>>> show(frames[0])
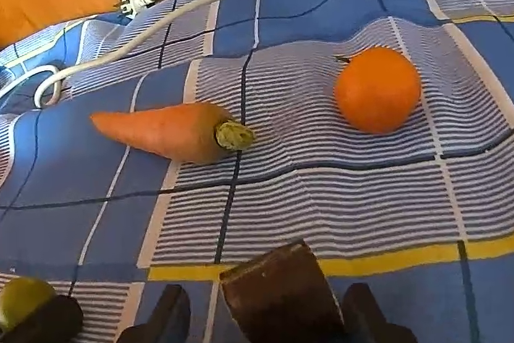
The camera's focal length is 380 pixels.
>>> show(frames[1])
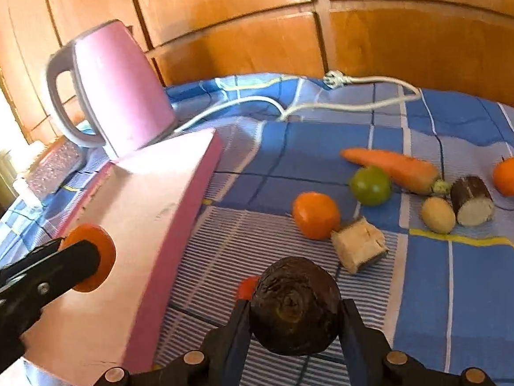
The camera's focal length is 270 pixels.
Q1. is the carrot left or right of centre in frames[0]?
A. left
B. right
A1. A. left

